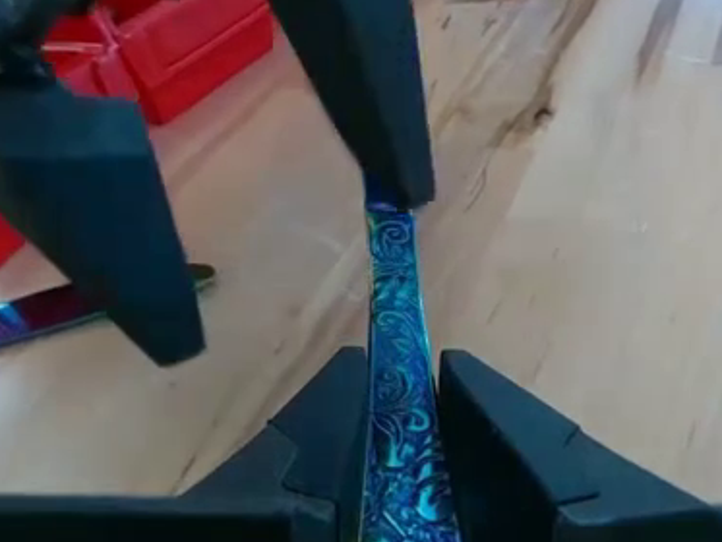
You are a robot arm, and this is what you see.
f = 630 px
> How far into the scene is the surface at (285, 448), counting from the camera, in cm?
It's 7.0 centimetres away.
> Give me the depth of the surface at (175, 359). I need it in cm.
It's about 12.4 centimetres away.
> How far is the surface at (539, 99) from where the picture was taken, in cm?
24.2 centimetres, roughly.
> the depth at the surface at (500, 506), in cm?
Roughly 7.0 centimetres.
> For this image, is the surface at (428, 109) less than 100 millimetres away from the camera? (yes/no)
No.
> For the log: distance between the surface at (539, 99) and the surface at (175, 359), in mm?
Around 179 millimetres.
